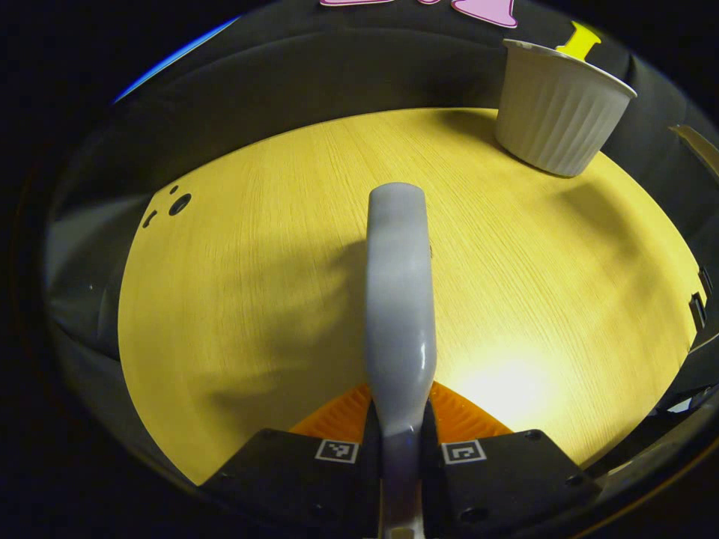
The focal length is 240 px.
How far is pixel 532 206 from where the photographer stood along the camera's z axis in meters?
0.215

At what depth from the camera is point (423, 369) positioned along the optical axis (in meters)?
0.086

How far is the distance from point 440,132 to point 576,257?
27.7cm

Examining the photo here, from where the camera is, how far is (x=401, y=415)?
8.7 centimetres

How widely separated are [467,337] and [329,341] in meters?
0.108

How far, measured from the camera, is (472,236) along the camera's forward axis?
20.5cm

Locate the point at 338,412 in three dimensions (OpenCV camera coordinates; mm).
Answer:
(-15, 82, 103)

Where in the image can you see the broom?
(399, 299)

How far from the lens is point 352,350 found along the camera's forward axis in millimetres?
174

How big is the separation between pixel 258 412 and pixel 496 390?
0.654 feet

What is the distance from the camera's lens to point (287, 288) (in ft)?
0.673

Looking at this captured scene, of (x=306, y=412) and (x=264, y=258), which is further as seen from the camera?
(x=264, y=258)

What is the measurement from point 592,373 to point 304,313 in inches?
10.93

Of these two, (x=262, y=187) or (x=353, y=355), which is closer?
(x=353, y=355)

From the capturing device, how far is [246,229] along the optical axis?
24.6 centimetres

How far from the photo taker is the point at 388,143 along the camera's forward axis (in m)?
0.288

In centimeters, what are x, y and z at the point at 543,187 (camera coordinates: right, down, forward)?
(23.4, -12.7, 22.7)

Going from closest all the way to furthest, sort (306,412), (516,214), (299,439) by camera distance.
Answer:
(299,439)
(306,412)
(516,214)
